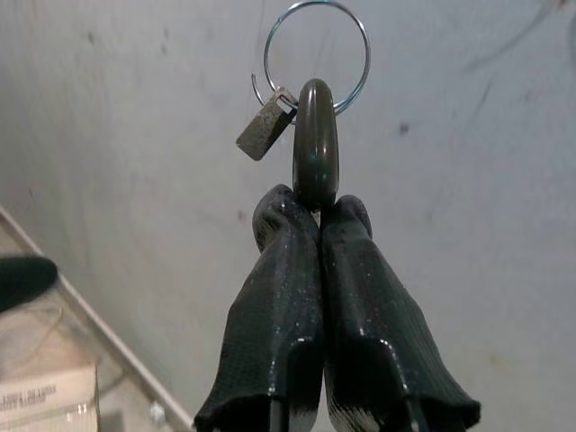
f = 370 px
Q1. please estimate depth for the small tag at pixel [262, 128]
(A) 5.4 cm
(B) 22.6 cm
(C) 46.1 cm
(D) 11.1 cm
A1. D

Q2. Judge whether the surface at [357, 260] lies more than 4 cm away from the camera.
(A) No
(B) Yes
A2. B

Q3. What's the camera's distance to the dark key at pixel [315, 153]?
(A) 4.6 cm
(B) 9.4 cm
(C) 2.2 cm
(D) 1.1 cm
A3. B

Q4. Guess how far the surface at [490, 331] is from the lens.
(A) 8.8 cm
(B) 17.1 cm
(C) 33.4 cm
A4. C

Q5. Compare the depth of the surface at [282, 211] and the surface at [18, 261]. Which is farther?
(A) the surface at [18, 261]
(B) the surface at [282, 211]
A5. A

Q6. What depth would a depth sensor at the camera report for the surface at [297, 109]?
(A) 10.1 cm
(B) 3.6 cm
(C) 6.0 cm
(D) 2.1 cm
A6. A

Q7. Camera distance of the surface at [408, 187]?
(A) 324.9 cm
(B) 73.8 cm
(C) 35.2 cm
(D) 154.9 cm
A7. C

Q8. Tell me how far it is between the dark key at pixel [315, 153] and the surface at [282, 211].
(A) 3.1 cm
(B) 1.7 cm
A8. B

